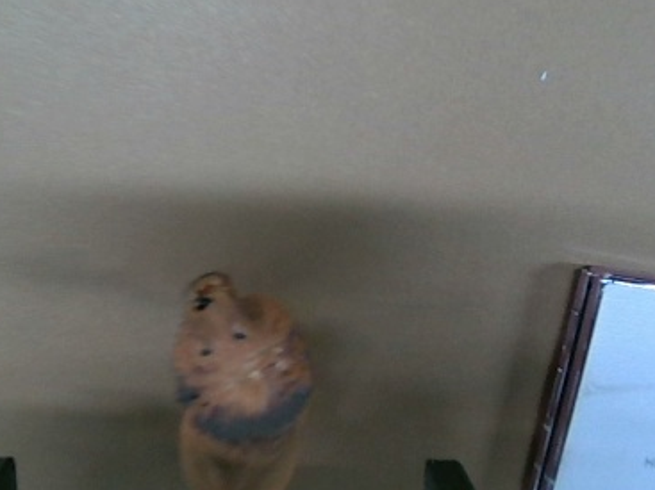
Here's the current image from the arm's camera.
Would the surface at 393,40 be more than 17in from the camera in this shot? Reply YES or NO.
NO

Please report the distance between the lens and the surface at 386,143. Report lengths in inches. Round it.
8

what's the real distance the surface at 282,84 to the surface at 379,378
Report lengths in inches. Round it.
4

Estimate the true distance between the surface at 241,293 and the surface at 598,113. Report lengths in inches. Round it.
5

